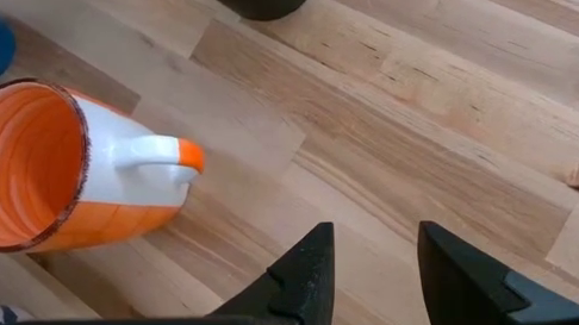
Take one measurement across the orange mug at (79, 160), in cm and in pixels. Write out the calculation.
Physical size ≈ 8.1 cm
Endpoints: (79, 93), (79, 248)
Size in the image = 248 - 93 = 155 px
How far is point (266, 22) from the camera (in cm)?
29.3
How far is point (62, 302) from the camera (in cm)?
23.9
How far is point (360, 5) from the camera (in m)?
0.28
